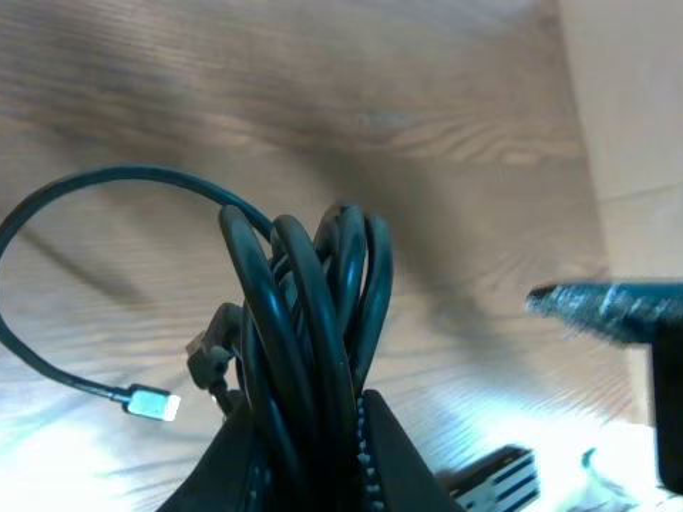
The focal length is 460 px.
1. Give me the direct distance from the point at 17,334 to the point at 680,275. (Unit: millimetres) Tell me briefly.
Somewhere around 933 millimeters.
2. Give me the direct distance from the point at 275,339 to the point at 248,169. (Unit: millimetres) Tell me briefly.
Somewhere around 376 millimeters.
3. Give me the direct distance from the point at 515,185 to the point at 204,434. (Unit: millimetres) Tell me briefly.
Somewhere around 569 millimeters.
